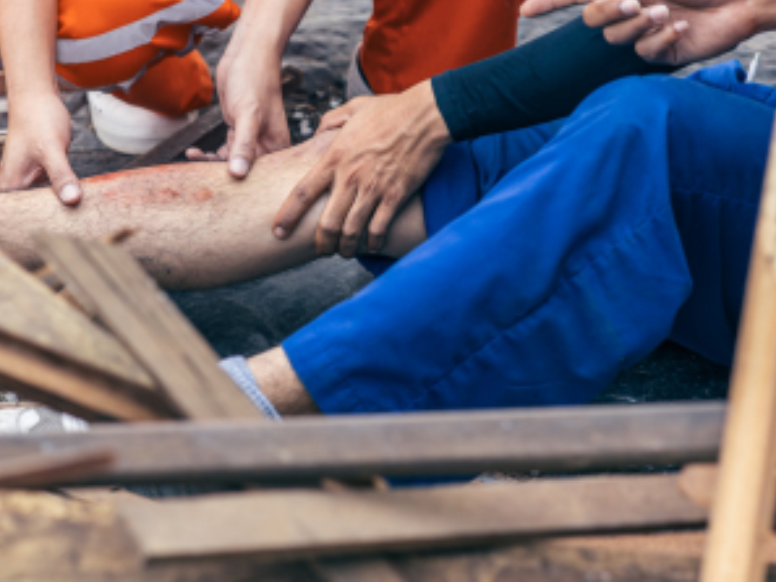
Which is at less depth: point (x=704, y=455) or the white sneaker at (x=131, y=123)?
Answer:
point (x=704, y=455)
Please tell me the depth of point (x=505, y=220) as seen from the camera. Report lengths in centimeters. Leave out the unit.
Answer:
86.4
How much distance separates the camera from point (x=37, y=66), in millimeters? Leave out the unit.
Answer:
1131
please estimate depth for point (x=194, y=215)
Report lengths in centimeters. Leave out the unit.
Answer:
106.8
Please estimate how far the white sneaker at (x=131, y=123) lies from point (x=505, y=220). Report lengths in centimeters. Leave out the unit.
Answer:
57.3
